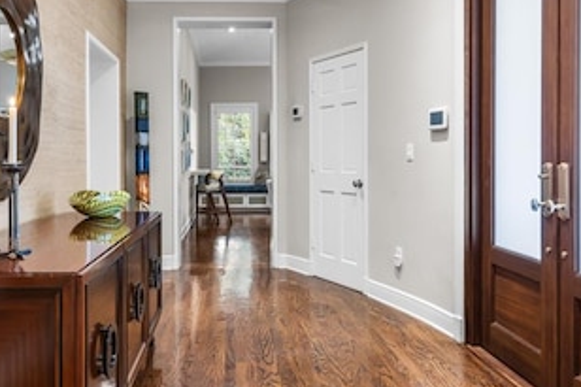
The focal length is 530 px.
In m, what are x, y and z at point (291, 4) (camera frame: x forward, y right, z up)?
(5.06, -0.01, 1.81)

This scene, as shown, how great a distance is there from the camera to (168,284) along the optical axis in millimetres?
4458

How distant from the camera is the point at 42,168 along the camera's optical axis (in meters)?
2.69

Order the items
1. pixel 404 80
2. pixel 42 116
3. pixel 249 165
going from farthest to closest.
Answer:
pixel 249 165 → pixel 404 80 → pixel 42 116

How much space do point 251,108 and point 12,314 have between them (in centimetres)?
900

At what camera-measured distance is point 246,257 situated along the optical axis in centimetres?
568

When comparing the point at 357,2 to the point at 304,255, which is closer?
the point at 357,2

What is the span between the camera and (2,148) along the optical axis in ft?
6.69

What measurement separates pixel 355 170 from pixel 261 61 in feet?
19.2

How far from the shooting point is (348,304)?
399cm

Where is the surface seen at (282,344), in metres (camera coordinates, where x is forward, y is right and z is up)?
(3.09, -0.06, -0.85)

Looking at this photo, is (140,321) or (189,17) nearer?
(140,321)

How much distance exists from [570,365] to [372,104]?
2.30 metres

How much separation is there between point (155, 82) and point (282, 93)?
4.05 feet

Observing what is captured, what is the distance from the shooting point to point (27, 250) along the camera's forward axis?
160 centimetres

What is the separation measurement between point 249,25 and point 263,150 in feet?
16.0

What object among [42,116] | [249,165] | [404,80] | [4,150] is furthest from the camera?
[249,165]

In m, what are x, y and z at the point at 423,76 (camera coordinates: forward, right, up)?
(3.56, 0.85, 0.77)

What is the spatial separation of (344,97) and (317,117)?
0.41 meters

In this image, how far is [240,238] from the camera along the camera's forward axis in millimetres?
6930

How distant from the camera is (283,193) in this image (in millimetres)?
5228

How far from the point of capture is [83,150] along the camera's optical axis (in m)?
3.47
